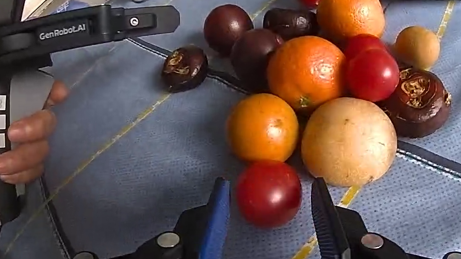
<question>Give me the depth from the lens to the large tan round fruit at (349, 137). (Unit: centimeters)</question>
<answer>Looks like 12.5 centimeters.</answer>
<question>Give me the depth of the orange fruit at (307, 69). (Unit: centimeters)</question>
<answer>Looks like 14.4 centimeters.</answer>
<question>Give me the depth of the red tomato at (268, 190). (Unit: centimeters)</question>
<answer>Looks like 11.8 centimeters.</answer>
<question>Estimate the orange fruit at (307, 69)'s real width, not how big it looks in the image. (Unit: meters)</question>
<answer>Around 0.041 meters, I'd say.</answer>
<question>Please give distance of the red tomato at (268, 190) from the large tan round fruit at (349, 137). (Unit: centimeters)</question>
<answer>Around 4.2 centimeters.</answer>
